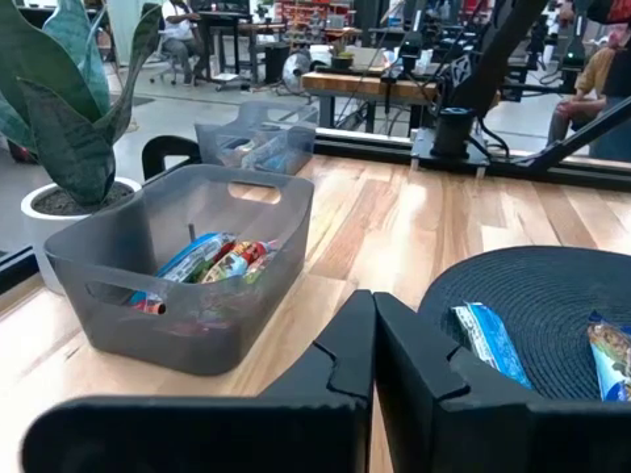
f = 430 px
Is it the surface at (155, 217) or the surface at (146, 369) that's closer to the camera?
surface at (146, 369)
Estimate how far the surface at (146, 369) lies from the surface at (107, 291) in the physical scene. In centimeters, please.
6.1
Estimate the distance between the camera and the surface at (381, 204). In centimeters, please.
57.5
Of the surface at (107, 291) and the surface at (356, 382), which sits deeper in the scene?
surface at (107, 291)
